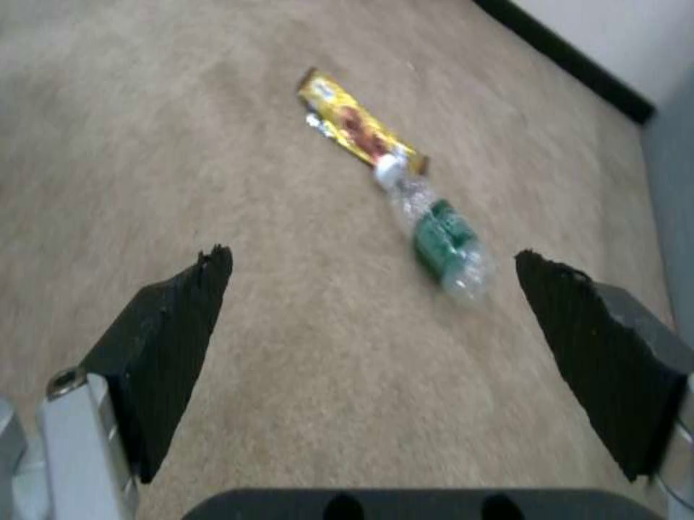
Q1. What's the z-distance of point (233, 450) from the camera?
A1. 0.285 m

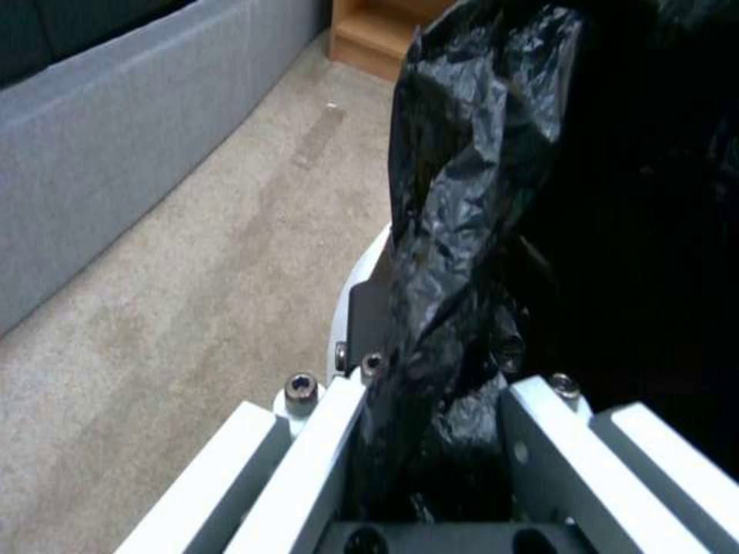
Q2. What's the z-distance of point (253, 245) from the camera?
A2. 0.584 m

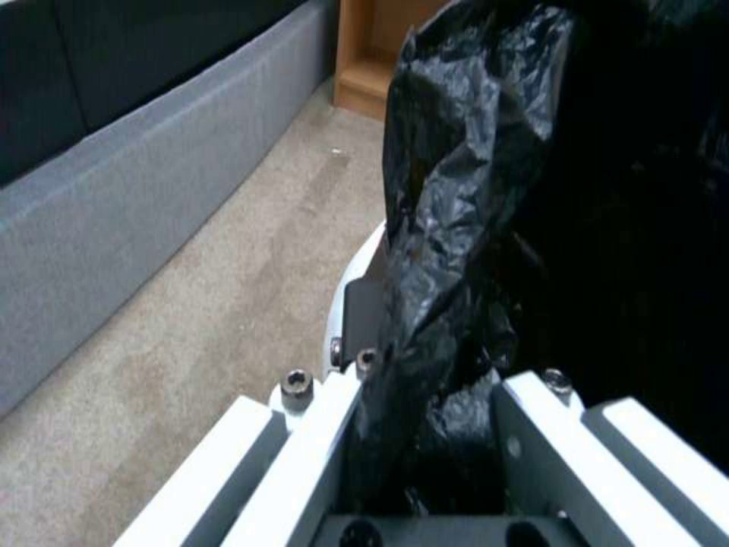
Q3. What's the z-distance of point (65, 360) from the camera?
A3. 0.484 m

